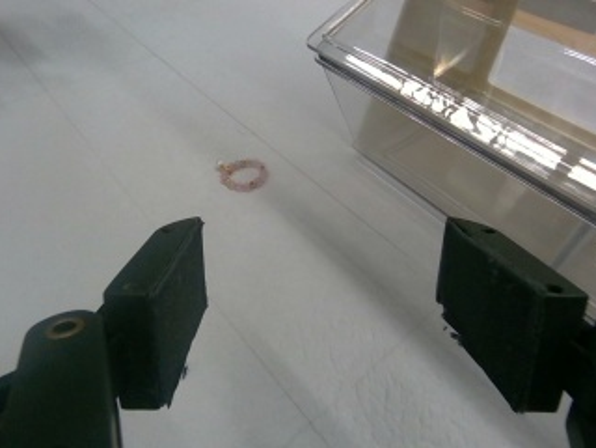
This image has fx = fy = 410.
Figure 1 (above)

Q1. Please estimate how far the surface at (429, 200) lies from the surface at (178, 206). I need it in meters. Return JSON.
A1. {"result_m": 0.145}

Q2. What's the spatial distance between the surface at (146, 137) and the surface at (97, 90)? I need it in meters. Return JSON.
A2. {"result_m": 0.077}

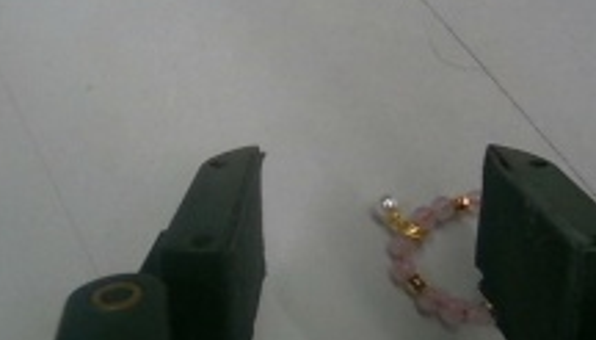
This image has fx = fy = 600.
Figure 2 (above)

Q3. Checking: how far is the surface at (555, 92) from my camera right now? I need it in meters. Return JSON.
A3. {"result_m": 0.127}

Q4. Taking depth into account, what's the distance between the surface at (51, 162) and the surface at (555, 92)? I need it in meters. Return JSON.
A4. {"result_m": 0.109}

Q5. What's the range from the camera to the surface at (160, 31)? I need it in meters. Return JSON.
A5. {"result_m": 0.140}

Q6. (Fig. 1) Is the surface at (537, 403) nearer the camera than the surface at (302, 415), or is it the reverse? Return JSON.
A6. {"result": "surface at (537, 403)"}

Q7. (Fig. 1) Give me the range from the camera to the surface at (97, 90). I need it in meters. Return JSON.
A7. {"result_m": 0.308}

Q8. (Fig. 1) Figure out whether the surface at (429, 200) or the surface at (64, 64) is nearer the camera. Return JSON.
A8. {"result": "surface at (429, 200)"}

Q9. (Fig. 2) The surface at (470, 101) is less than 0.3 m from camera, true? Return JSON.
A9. {"result": true}

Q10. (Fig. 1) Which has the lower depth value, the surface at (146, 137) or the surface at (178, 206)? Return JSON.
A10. {"result": "surface at (178, 206)"}

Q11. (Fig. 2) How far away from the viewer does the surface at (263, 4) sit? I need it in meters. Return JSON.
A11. {"result_m": 0.141}

